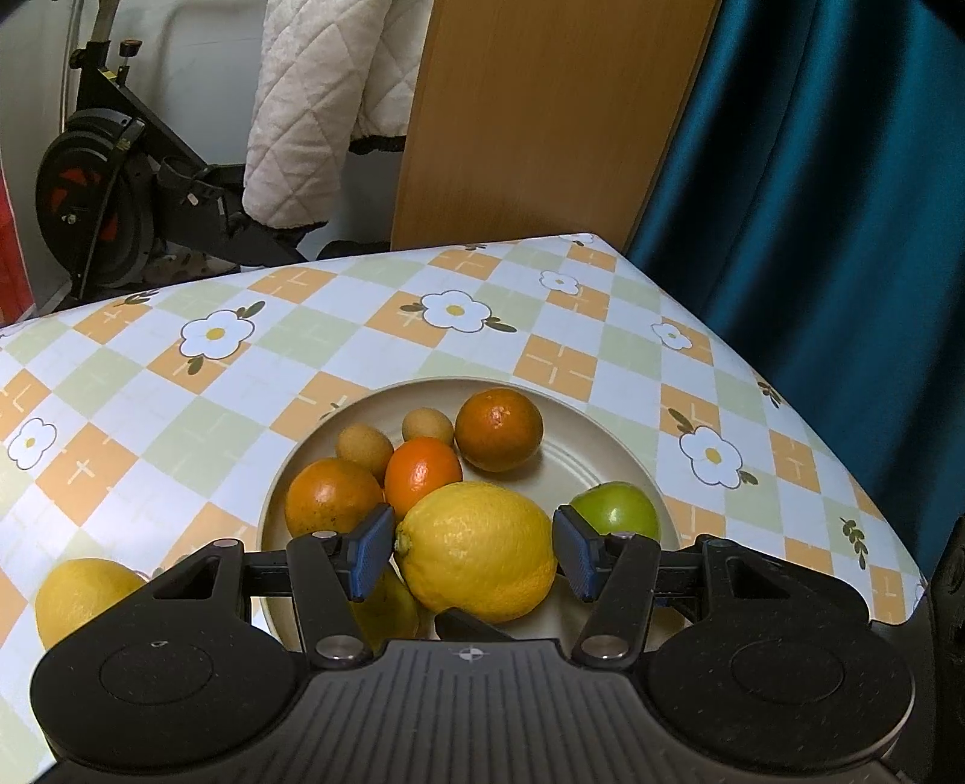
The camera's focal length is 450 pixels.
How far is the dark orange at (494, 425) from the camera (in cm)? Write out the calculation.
True size ≈ 4.3 cm
Endpoints: (470, 397), (525, 462)
Size in pixels = sqrt((525 - 470)^2 + (462 - 397)^2) = 85 px
Depth = focal length * true size / size in pixels = 450 * 4.3 / 85 = 22.8 cm
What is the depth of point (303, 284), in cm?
33.8
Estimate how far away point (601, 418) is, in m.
0.30
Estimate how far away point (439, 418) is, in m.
0.23
